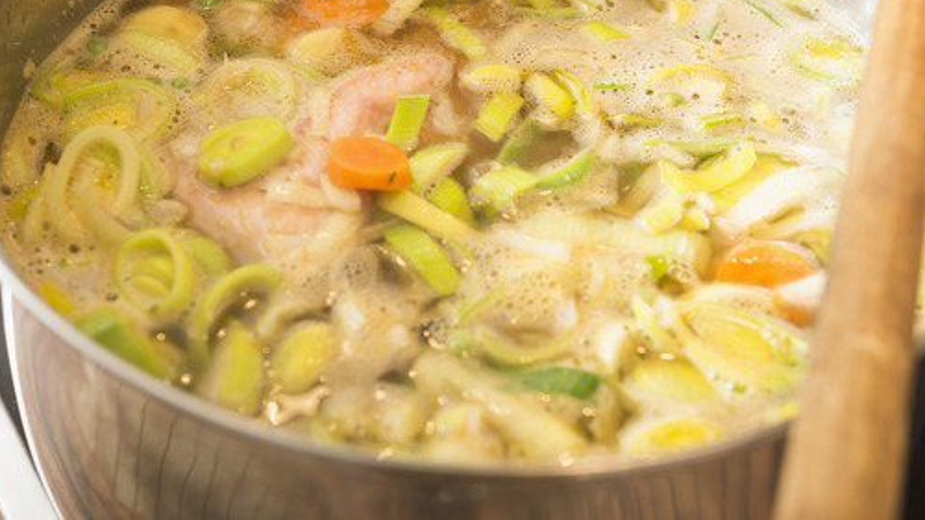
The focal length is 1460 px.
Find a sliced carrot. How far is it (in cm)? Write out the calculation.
Position in the image: (764, 263)
Edge pixels: (715, 267), (816, 261)
Apparent size = √((816 − 715)² + (267 − 261)²) = 101 px
Real size ≈ 2.3 cm
Depth = focal length × real size / apparent size = 1460 × 2.3 / 101 = 33.2 cm
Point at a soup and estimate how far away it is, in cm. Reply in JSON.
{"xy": [456, 176], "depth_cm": 34.5}
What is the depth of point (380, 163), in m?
0.337
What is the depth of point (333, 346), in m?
0.306
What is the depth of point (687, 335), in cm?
30.8
